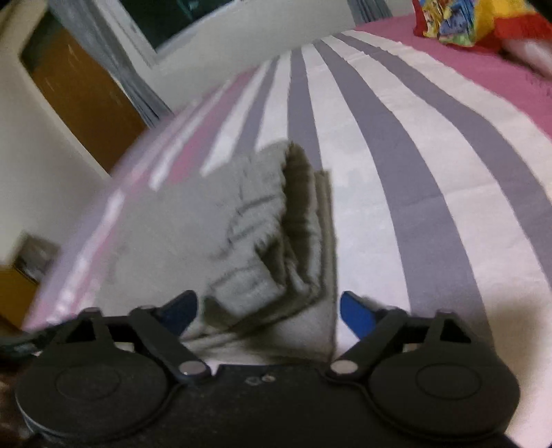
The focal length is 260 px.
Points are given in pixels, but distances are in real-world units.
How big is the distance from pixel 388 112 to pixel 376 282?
232 millimetres

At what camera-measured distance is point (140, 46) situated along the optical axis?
56.30 inches

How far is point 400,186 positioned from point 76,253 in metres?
0.761

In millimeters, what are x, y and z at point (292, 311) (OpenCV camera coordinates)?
(14, 48, 155)

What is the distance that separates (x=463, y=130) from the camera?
0.647 feet

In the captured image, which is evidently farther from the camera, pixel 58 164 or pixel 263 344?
pixel 58 164

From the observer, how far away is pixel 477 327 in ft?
0.345

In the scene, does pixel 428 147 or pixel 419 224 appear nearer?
pixel 419 224

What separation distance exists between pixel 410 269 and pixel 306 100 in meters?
0.373

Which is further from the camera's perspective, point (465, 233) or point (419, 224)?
point (419, 224)

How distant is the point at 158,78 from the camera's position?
1.634 meters

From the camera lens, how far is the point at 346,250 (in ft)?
0.625

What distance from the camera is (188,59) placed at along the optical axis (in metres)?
1.547

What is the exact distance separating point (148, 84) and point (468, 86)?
7.105 feet

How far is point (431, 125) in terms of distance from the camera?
22.5cm

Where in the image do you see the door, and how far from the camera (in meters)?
(86, 93), 1.602 meters

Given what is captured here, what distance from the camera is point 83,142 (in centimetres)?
196.4

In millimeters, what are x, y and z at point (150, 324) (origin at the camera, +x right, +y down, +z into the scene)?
(-42, 31, 79)
